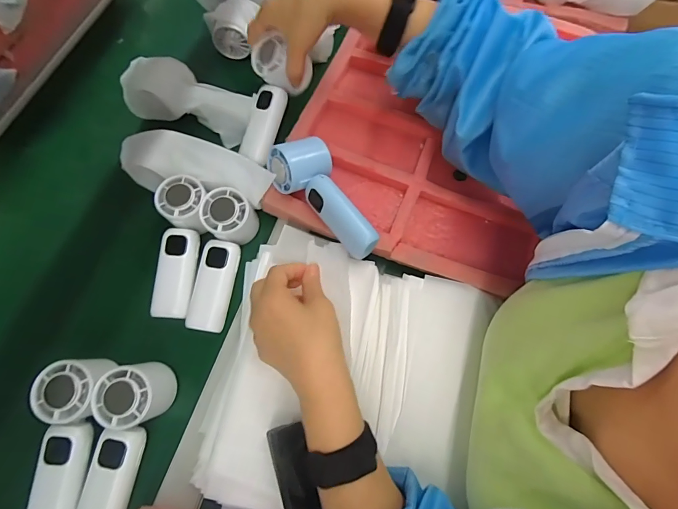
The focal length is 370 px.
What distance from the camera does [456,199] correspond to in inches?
17.14

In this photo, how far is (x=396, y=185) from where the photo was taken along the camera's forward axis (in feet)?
1.48

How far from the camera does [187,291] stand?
401 millimetres

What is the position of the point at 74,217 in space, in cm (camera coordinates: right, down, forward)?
(-37.4, -5.3, 52.3)

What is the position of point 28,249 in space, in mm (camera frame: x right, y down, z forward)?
(-400, -7, 476)

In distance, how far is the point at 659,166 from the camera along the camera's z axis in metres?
0.19

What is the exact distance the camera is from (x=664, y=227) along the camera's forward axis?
0.18 metres

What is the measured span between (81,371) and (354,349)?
0.26 meters

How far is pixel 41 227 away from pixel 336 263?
16.12 inches

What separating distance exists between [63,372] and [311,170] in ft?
1.01

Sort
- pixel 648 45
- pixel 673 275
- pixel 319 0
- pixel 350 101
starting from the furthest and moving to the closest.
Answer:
pixel 350 101 > pixel 319 0 > pixel 648 45 > pixel 673 275

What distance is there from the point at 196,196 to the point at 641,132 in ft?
1.28

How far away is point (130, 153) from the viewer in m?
0.43

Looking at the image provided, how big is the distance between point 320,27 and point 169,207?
0.826 feet

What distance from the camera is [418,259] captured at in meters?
0.41

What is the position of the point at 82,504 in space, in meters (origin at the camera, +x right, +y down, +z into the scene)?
(-0.228, 0.222, 0.329)

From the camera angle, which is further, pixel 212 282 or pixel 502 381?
pixel 212 282

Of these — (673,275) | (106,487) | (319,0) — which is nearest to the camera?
(673,275)

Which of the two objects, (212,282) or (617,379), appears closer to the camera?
(617,379)

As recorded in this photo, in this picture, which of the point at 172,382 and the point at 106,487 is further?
the point at 172,382

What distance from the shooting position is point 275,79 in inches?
17.63

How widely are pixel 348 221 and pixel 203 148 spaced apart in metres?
0.19

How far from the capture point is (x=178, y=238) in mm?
411
